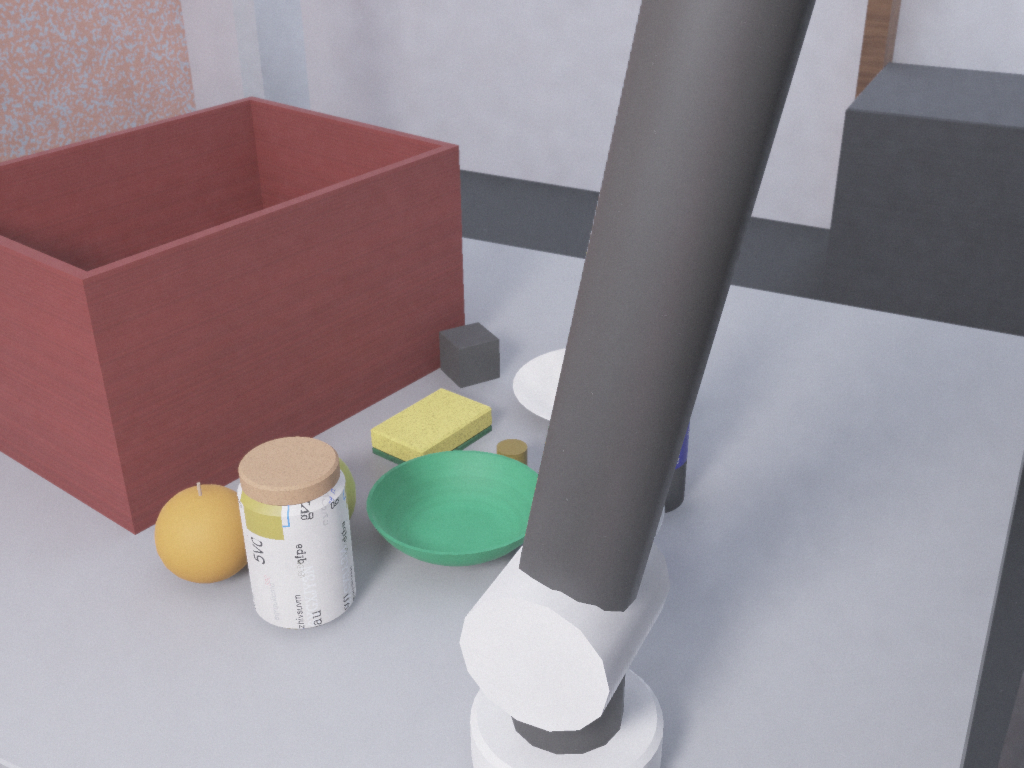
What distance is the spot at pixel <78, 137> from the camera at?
369.0 cm
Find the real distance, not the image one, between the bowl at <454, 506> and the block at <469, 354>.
21.3 cm
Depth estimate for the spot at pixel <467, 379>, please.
110.8 cm
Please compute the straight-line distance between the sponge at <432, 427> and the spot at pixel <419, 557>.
18.5 cm
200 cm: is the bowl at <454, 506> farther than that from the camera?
No
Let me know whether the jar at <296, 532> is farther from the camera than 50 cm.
Yes
